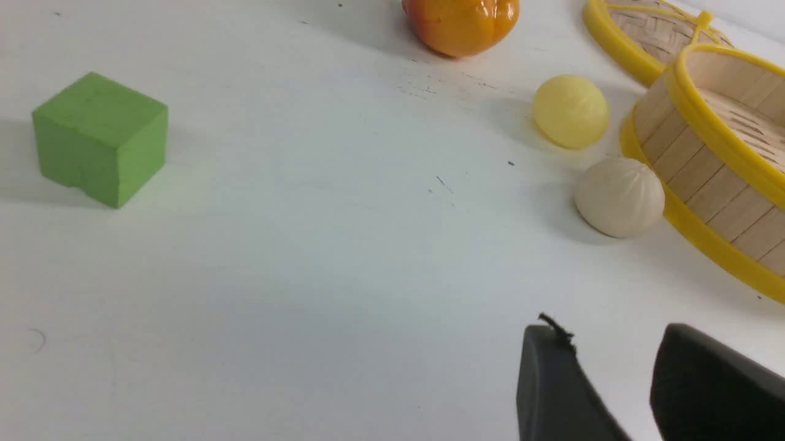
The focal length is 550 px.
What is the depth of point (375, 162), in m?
0.307
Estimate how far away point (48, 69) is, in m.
0.271
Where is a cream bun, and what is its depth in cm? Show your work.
Pixel: (620, 197)
Endpoints: (594, 164), (645, 231)
Size in pixels = sqrt((645 - 594)^2 + (231 - 164)^2) = 84 px
Physical size: about 4.9 cm
Depth = focal length * physical size / size in pixels = 550 * 4.9 / 84 = 32.1 cm
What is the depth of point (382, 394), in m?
0.215
